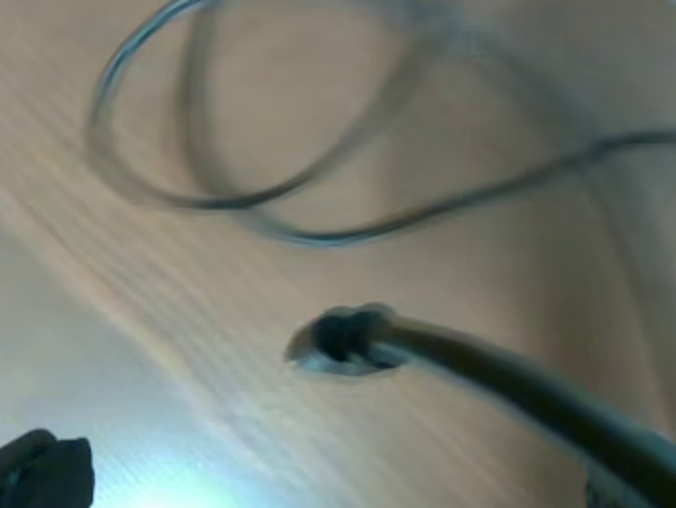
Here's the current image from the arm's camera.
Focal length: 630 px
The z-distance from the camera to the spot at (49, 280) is 30 cm.
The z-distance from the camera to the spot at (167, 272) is 31 cm.
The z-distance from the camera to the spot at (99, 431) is 30 cm.
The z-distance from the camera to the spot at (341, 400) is 30 cm.
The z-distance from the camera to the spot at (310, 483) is 30 cm.
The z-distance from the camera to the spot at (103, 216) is 31 cm.
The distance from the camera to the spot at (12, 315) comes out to 30 cm.
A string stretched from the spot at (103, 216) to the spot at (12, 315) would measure 6 cm.
